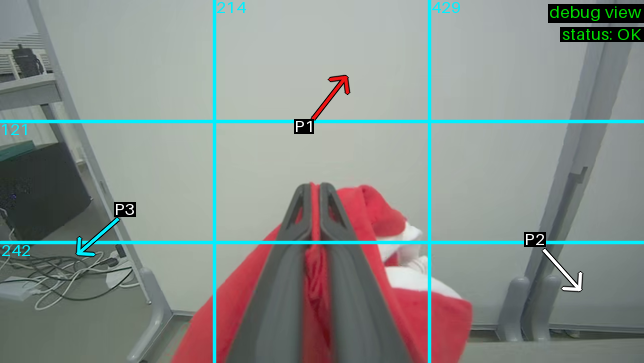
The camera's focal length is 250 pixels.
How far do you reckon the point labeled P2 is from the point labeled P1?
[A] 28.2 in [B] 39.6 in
A
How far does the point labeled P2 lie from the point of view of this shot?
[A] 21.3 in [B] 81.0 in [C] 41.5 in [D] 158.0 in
A
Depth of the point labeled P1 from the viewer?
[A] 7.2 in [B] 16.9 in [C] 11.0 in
B
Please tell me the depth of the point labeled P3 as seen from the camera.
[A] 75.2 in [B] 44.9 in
B
